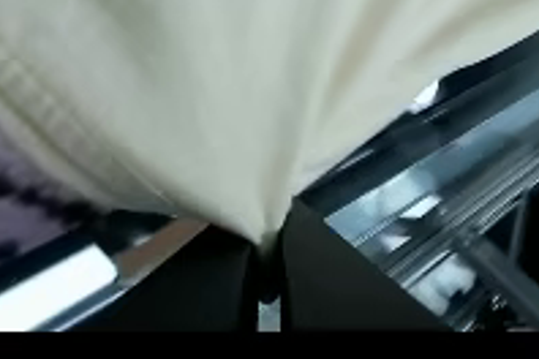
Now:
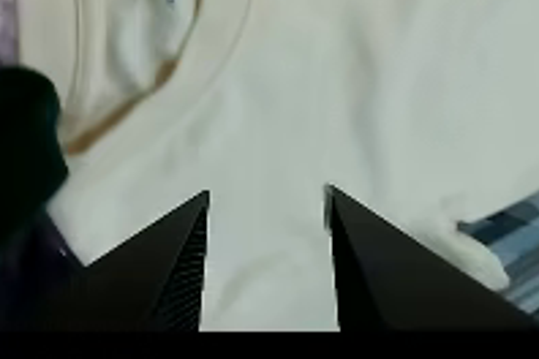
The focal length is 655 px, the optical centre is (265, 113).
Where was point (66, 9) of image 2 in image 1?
out of view
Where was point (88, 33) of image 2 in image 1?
out of view
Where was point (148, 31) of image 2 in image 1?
out of view
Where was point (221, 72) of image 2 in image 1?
out of view
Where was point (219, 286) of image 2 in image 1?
out of view
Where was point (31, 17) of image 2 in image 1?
out of view
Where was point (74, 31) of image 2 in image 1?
out of view
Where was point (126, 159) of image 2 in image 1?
out of view
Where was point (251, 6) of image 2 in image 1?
out of view
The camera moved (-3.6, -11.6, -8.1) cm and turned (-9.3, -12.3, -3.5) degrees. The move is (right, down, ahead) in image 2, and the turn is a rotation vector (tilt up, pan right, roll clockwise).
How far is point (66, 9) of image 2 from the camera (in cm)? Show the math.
Same point in image 1: out of view, so can't triangulate
Depth by eye ≈ 25.4 cm
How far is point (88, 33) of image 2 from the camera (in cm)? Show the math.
Same point in image 1: out of view, so can't triangulate
Depth by eye ≈ 26.3 cm
